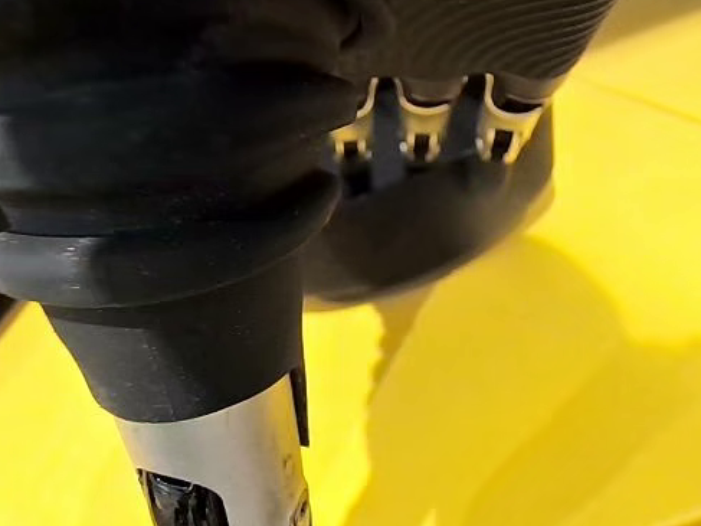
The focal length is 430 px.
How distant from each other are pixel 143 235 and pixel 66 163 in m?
0.011

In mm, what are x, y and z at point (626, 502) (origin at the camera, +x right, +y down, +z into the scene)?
(70, 60, 111)

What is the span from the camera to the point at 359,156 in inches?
6.52

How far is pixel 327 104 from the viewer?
0.059 meters

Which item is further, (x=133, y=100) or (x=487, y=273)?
(x=487, y=273)

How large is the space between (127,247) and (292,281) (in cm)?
2.4

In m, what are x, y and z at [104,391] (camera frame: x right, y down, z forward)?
(-0.037, 0.019, 0.067)

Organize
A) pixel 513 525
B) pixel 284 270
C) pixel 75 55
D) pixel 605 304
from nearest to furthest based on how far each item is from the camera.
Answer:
1. pixel 75 55
2. pixel 284 270
3. pixel 513 525
4. pixel 605 304

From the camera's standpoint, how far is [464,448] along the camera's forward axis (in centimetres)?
13.3

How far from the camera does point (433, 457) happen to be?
134mm

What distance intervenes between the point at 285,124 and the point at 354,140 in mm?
107

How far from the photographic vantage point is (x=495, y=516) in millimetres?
117

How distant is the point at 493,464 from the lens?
12.8 cm

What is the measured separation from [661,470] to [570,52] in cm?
10.7

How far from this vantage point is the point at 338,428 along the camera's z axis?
15.1 centimetres

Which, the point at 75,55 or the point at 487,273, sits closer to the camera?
the point at 75,55

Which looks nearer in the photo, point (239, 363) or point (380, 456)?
point (239, 363)

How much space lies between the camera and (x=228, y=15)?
0.047 meters

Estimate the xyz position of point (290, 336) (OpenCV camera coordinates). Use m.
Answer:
(-0.010, 0.012, 0.072)

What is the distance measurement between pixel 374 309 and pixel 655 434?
0.105 meters

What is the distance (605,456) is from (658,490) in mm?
13

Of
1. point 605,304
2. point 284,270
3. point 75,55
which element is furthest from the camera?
point 605,304

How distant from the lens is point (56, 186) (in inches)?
1.92
